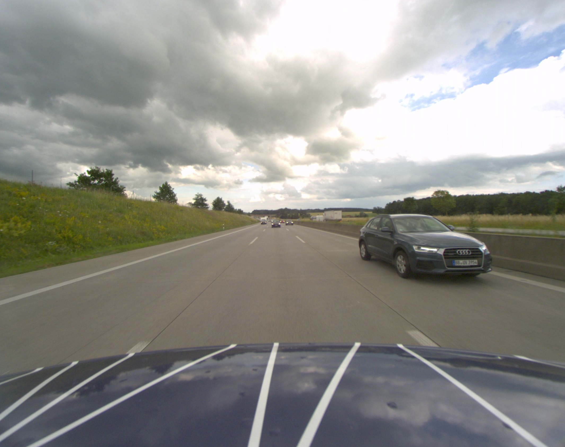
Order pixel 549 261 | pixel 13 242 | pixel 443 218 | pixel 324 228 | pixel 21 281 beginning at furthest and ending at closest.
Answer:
1. pixel 443 218
2. pixel 324 228
3. pixel 13 242
4. pixel 21 281
5. pixel 549 261

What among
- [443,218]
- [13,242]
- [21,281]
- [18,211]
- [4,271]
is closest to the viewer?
[21,281]

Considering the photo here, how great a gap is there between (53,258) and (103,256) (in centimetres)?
258

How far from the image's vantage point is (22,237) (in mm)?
12303

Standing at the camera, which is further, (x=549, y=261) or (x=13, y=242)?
(x=13, y=242)

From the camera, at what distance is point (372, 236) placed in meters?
8.85

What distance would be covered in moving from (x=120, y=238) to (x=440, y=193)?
60.6m

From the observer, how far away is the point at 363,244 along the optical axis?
8.84m

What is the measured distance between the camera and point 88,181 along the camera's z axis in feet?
113

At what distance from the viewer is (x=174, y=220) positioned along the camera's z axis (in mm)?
34390

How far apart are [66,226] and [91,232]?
5.07ft

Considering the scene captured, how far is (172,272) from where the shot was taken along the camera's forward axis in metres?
7.96

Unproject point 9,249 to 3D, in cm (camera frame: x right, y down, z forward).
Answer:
(-1297, 124, 1111)

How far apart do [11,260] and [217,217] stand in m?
54.0

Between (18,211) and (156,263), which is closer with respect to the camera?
(156,263)

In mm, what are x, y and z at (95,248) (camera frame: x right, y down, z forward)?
(-12069, 1609, 15197)

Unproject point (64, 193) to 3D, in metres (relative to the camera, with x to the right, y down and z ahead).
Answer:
(-20.49, -2.77, 22.04)

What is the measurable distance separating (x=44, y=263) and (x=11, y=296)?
5168 mm

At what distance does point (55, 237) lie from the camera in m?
13.9

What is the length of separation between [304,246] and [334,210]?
63.6 meters

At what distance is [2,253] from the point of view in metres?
10.6

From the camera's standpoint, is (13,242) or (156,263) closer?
(156,263)

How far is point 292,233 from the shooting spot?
25.7 meters
